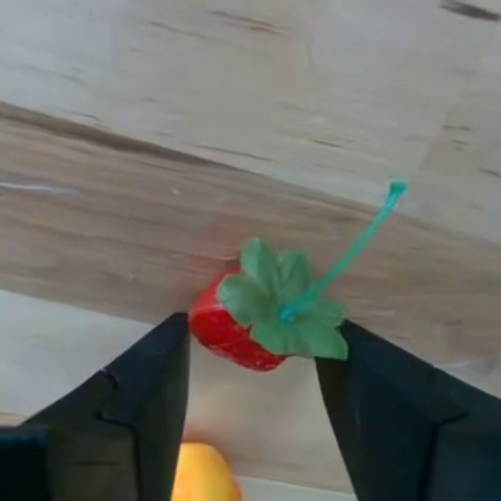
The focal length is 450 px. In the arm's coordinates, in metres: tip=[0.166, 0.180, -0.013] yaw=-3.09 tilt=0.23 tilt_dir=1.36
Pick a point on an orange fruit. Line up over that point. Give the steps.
Orange fruit: at (199, 478)
Where the gripper would land: (259, 326)
Gap right in the image ≈ -0.014 m
Gap up in the image ≈ -0.038 m
Image right, in the arm's axes = (cos(yaw), sin(yaw)) = (cos(-3.09), sin(-3.09)) = (-0.999, -0.052)
Image up, in the arm's axes = (-sin(yaw), cos(yaw)) = (0.052, -0.999)
Move = gap right * image right + gap up * image up = -0.014 * (-0.999, -0.052) + (-0.038) * (0.052, -0.999) = (0.012, 0.039) m
Target = tip + move = (0.166, 0.180) + (0.012, 0.039) = (0.178, 0.219) m
Length of the move = sqrt(0.012^2 + 0.039^2) = 0.041 m
Lined up before the move (within 0.02 m)? 0.041 >= 0.02, so no
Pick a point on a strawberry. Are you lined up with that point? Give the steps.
Strawberry: at (242, 324)
Where the gripper would land: (259, 326)
Gap right in the image ≈ -0.005 m
Gap up in the image ≈ 0.016 m
Image right, in the arm's axes = (cos(yaw), sin(yaw)) = (cos(-3.09), sin(-3.09)) = (-0.999, -0.052)
Image up, in the arm's axes = (-sin(yaw), cos(yaw)) = (0.052, -0.999)
Move = gap right * image right + gap up * image up = -0.005 * (-0.999, -0.052) + 0.016 * (0.052, -0.999) = (0.006, -0.016) m
Target = tip + move = (0.166, 0.180) + (0.006, -0.016) = (0.172, 0.164) m
Length of the move = sqrt(0.006^2 + (-0.016)^2) = 0.017 m
Lined up (within 0.02 m)? 0.017 < 0.02, so yes
